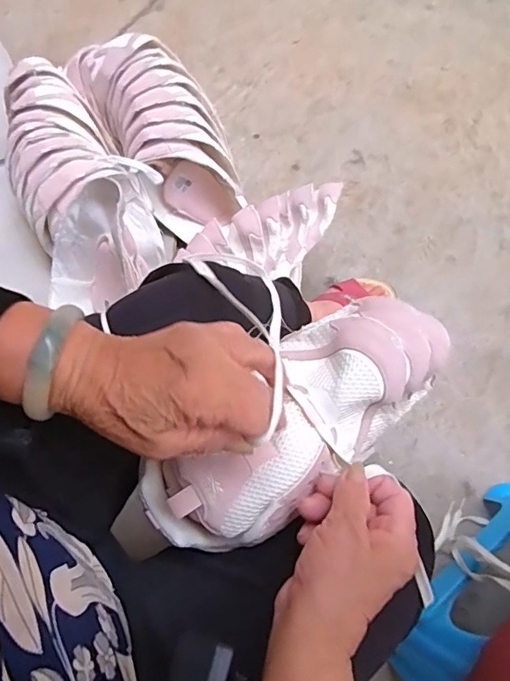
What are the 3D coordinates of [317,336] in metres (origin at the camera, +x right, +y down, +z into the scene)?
(0.049, -0.003, 0.383)

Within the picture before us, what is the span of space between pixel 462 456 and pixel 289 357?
1.602 feet

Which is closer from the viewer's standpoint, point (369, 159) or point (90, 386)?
point (90, 386)

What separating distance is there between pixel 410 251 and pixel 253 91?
1.369 ft

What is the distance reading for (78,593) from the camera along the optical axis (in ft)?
0.99

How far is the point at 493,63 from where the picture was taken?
3.022ft

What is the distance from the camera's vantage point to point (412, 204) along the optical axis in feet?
2.81

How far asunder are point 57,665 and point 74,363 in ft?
0.54

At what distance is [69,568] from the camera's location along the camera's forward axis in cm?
31.1

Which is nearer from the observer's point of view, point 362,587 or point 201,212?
point 362,587

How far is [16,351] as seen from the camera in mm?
255

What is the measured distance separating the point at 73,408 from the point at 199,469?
10.5 centimetres

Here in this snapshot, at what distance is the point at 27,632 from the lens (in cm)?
26.4

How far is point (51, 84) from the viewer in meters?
0.75

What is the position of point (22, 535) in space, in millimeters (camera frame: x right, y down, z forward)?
(-143, 120, 301)

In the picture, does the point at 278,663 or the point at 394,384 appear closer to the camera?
the point at 278,663

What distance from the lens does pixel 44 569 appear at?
0.968 ft

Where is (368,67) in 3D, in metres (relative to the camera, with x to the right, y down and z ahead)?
(0.212, -0.508, 0.910)

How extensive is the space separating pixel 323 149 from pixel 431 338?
577 millimetres

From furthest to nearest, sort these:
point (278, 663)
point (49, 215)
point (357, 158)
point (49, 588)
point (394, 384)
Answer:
point (357, 158) > point (49, 215) > point (394, 384) > point (49, 588) > point (278, 663)

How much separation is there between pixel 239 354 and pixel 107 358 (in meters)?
0.07

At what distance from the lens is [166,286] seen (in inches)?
14.97

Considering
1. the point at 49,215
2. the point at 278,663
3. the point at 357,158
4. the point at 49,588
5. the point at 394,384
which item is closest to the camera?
the point at 278,663
